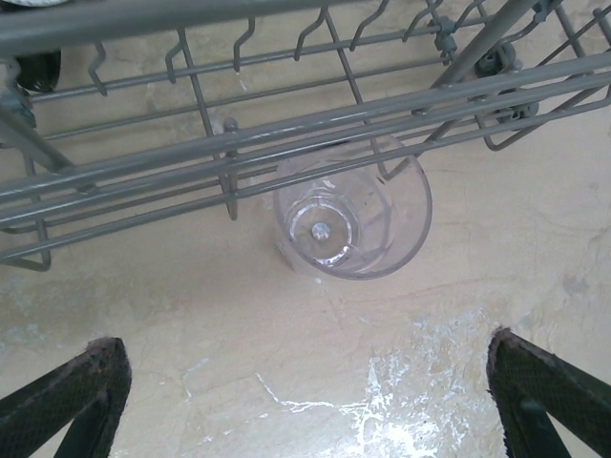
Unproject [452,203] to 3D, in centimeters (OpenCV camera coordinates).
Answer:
(12.0, -1.8, 29.6)

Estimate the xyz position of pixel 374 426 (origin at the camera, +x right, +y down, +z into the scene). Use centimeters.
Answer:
(4.9, 13.4, 24.7)

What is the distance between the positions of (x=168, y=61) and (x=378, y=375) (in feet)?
0.915

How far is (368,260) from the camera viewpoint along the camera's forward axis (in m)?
0.234

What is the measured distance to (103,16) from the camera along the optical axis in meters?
0.068

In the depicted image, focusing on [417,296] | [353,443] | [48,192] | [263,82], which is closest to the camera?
[48,192]

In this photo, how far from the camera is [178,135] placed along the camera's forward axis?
275mm

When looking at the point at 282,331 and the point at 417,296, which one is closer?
the point at 282,331

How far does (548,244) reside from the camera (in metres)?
0.300

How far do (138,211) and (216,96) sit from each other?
0.106m

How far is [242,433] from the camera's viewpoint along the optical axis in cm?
23.4

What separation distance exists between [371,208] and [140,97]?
192 mm

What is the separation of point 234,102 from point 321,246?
5.15 inches

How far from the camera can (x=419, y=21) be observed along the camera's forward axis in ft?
1.100

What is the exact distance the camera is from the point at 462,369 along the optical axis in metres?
0.265

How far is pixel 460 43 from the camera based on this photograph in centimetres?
32.6

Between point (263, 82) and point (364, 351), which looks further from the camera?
point (263, 82)

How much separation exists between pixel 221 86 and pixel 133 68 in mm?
68

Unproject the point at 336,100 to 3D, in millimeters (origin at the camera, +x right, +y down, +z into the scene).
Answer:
(28, -103, 303)

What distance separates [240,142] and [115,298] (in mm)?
176

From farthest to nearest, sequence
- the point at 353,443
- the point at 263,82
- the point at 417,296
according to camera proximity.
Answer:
1. the point at 263,82
2. the point at 417,296
3. the point at 353,443

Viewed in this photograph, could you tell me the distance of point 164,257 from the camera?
25.3 centimetres

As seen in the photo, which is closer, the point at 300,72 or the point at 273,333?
the point at 273,333
